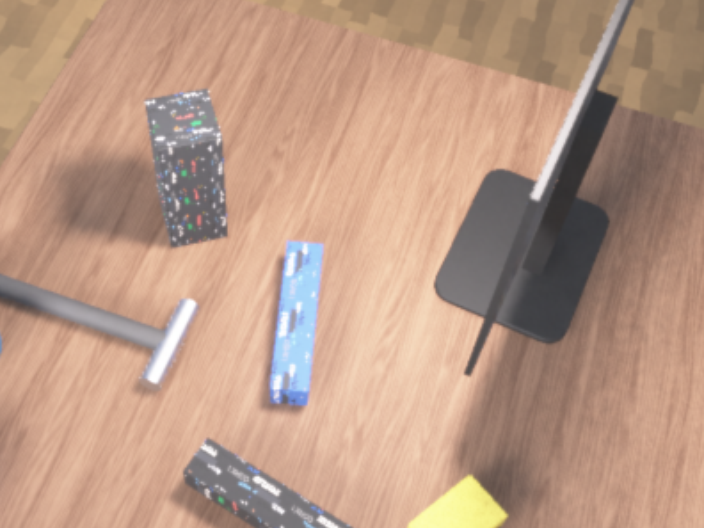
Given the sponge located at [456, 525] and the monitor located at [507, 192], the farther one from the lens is the monitor.
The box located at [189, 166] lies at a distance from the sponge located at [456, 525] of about 0.480 m.
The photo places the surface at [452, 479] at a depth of 1.118 m.
